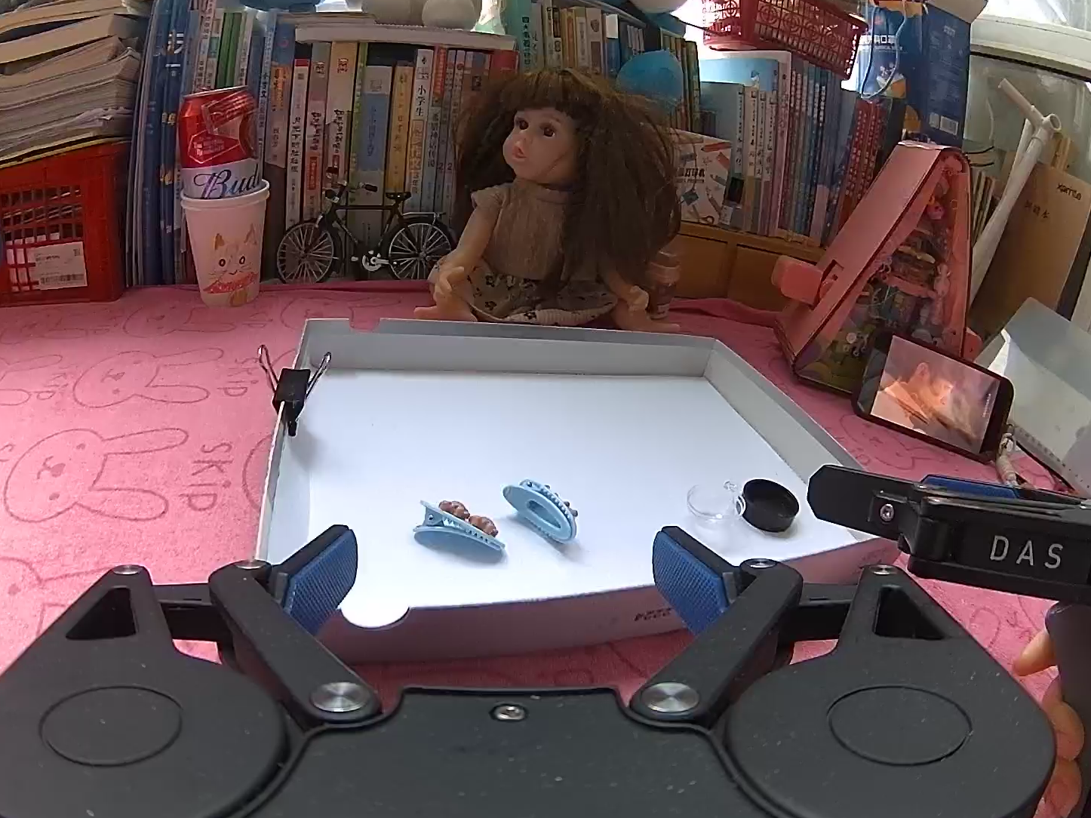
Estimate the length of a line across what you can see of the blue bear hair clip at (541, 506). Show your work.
Actual size ≈ 3.6 cm
Endpoints: (513, 484), (576, 535)
Size in the image = √((576 − 513)² + (535 − 484)²) = 81 px
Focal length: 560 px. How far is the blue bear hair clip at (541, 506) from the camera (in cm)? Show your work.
Depth = focal length × actual size / size in the image = 560 × 3.6 / 81 = 24.9 cm
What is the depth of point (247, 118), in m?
0.368
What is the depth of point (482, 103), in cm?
43.7
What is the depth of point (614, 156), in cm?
39.7
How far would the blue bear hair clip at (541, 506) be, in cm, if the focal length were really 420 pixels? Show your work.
Depth = focal length × actual size / size in the image = 420 × 3.6 / 81 = 18.7 cm
